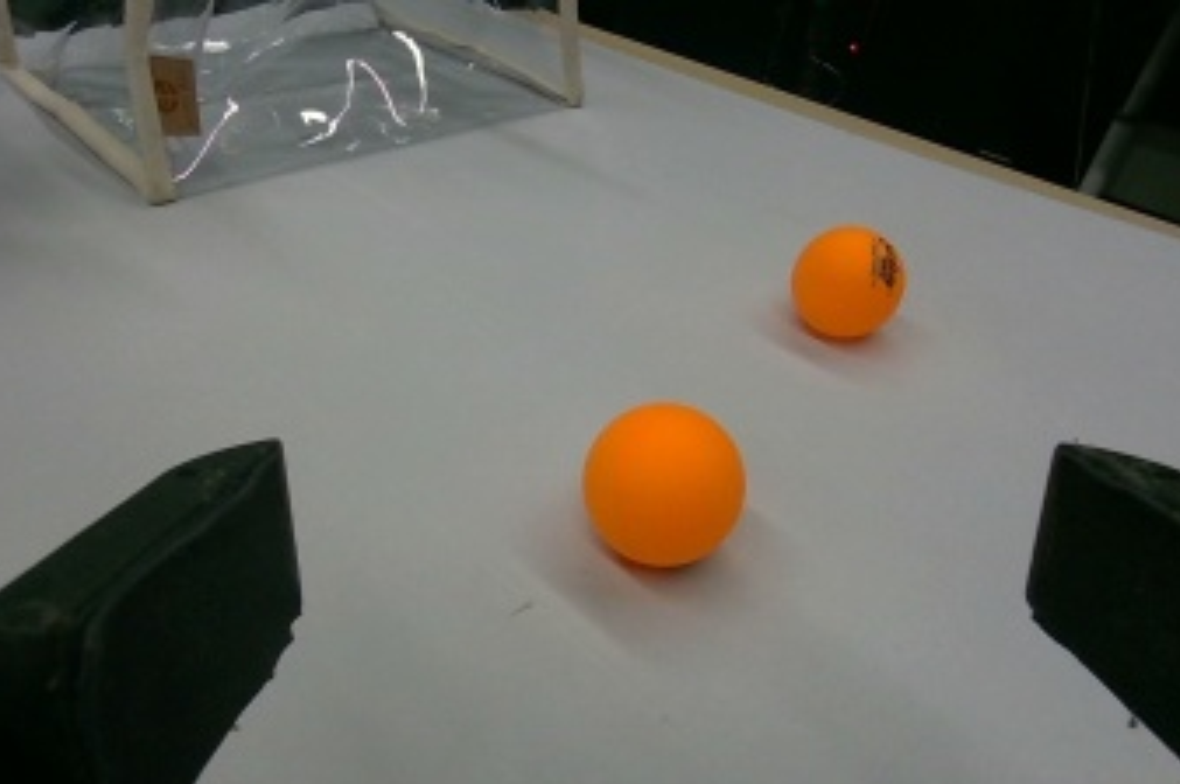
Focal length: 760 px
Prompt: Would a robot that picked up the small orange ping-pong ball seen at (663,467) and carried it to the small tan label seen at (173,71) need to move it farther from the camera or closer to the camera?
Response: Farther

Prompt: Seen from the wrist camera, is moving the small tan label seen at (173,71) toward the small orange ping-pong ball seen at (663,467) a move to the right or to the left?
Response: Right

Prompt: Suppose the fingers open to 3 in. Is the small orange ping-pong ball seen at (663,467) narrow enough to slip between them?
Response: Yes

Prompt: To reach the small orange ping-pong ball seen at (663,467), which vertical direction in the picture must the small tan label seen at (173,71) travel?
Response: Down

